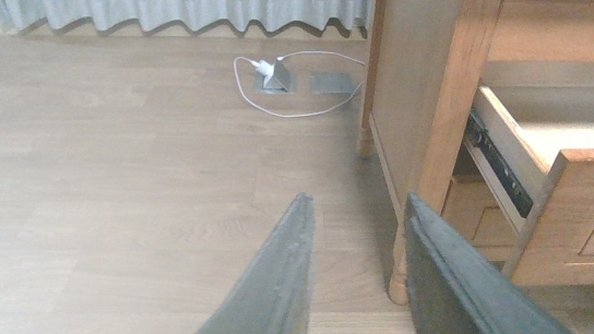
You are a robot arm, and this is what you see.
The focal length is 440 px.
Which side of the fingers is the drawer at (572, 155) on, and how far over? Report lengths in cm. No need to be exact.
17 right

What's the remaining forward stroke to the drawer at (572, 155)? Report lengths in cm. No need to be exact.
17

